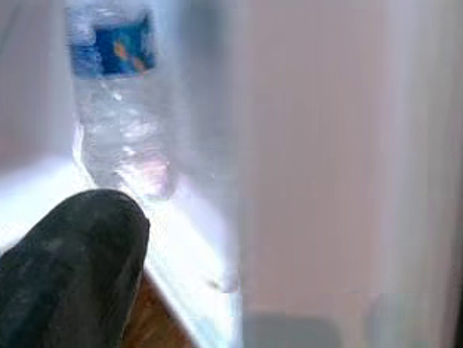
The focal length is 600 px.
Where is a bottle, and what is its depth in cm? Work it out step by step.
Position in the image: (123, 96)
Endpoints: (72, 56), (156, 48)
Apparent size = sqrt((156 - 72)^2 + (56 - 48)^2) = 84 px
Real size ≈ 5.1 cm
Depth = focal length * real size / apparent size = 600 * 5.1 / 84 = 36.4 cm
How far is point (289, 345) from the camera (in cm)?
20.7
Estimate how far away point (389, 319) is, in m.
0.189
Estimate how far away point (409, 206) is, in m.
0.172
